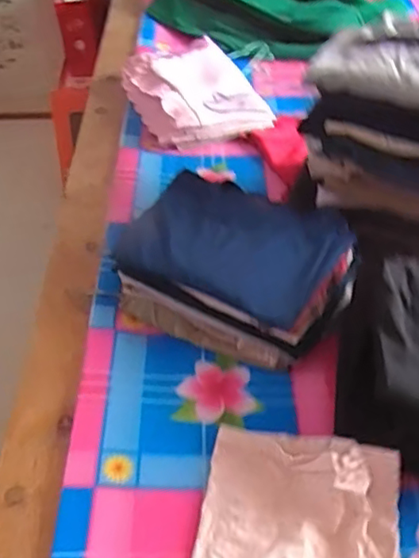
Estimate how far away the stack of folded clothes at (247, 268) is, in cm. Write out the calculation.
Opposite edges: (115, 239), (346, 304)
Physical size ≈ 35.8 cm
Apparent size = √((346 − 115)² + (304 − 239)²) = 240 px
Focal length ≈ 610 px
Depth = focal length × physical size ÷ apparent size = 610 × 35.8 ÷ 240 = 91.0 cm
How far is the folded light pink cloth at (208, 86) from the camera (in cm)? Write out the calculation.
Opposite edges: (124, 69), (276, 119)
Physical size ≈ 34.2 cm
Apparent size = √((276 − 124)² + (119 − 69)²) = 160 px
Depth = focal length × physical size ÷ apparent size = 610 × 34.2 ÷ 160 = 130.4 cm
